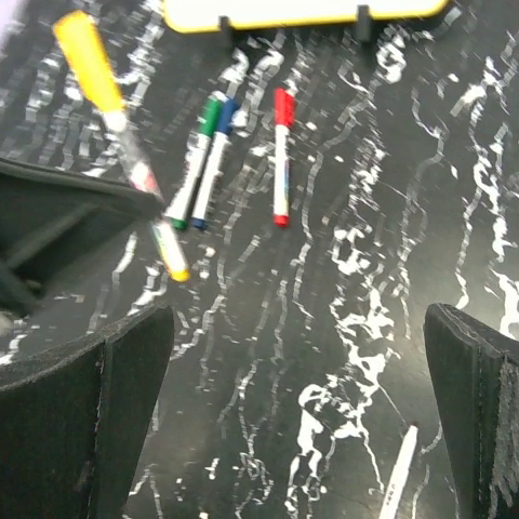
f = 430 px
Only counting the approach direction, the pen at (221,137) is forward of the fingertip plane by 0.284 meters.
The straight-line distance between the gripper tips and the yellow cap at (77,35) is 0.165 meters.
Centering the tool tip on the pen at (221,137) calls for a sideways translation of 0.087 meters to the left.
